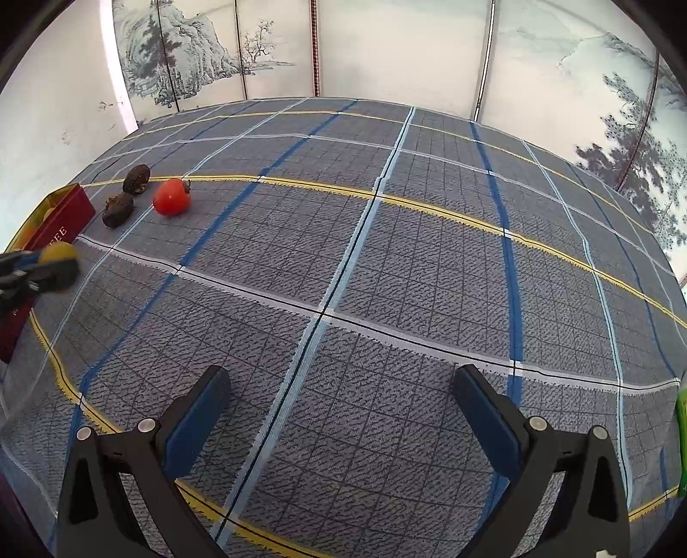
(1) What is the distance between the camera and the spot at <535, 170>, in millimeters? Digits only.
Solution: 259
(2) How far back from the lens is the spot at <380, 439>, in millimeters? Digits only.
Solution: 97
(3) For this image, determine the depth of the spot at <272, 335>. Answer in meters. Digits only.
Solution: 0.126
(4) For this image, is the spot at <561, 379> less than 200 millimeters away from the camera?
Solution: Yep
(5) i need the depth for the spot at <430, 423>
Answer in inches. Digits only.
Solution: 4.0
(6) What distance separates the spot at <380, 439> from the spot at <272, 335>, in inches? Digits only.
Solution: 2.8
